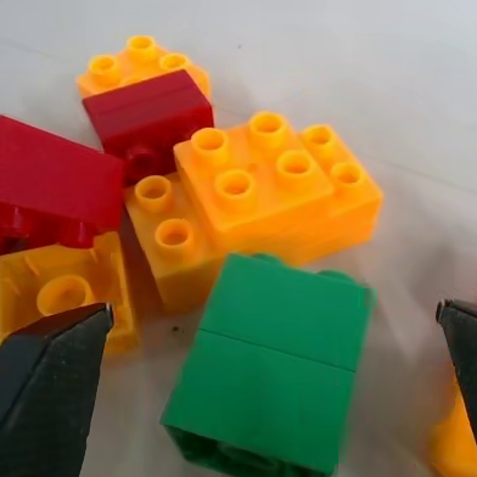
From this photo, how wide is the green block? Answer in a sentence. That'd be about 3.4 cm.
